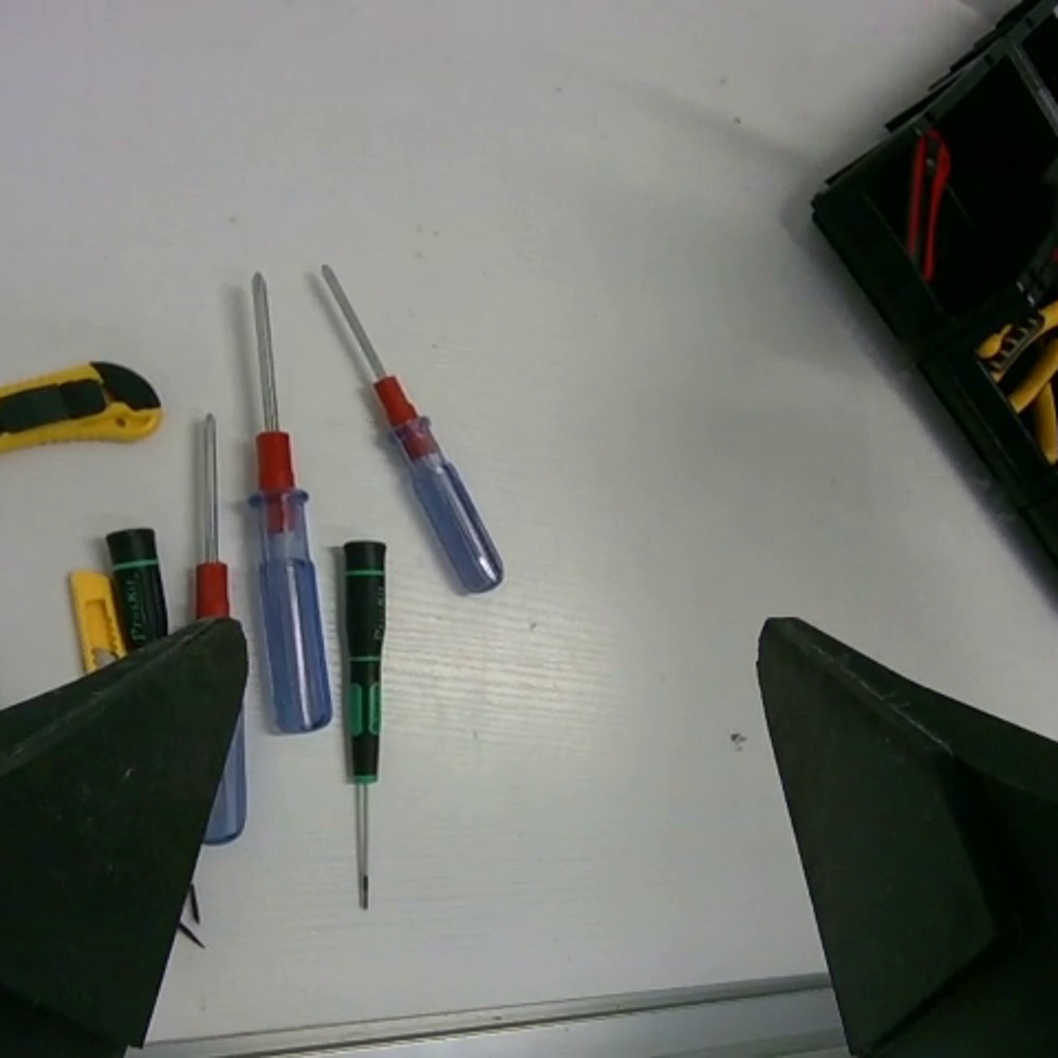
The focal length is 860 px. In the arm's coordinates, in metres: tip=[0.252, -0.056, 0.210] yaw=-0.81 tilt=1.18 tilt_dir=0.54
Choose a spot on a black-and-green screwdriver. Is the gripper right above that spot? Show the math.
Black-and-green screwdriver: at (362, 552)
Going straight down, the gripper lands at: (269, 700)
Offset right in the picture ~ 0.032 m
Offset up in the picture ~ 0.060 m
Picture right, in the arm's axes = (cos(yaw), sin(yaw)) = (cos(-0.81), sin(-0.81)) = (0.689, -0.724)
Picture up, in the arm's axes = (-sin(yaw), cos(yaw)) = (0.724, 0.689)
Move = offset right * picture right + offset up * picture up = 0.032 * (0.689, -0.724) + 0.060 * (0.724, 0.689) = (0.065, 0.018) m
Goal = tip + move = (0.252, -0.056) + (0.065, 0.018) = (0.317, -0.038) m
Length of the move = sqrt(0.065**2 + 0.018**2) = 0.067 m
Lined up (within 0.02 m)? 0.067 >= 0.02, so no
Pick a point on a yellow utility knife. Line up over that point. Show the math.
Yellow utility knife: at (93, 402)
Going straight down, the gripper lands at: (269, 700)
Offset right in the picture ~ -0.071 m
Offset up in the picture ~ 0.105 m
Picture right, in the arm's axes = (cos(yaw), sin(yaw)) = (cos(-0.81), sin(-0.81)) = (0.689, -0.724)
Picture up, in the arm's axes = (-sin(yaw), cos(yaw)) = (0.724, 0.689)
Move = offset right * picture right + offset up * picture up = -0.071 * (0.689, -0.724) + 0.105 * (0.724, 0.689) = (0.027, 0.124) m
Goal = tip + move = (0.252, -0.056) + (0.027, 0.124) = (0.279, 0.068) m
Length of the move = sqrt(0.027**2 + 0.124**2) = 0.127 m
Lined up already (within 0.02 m)? 0.127 >= 0.02, so no
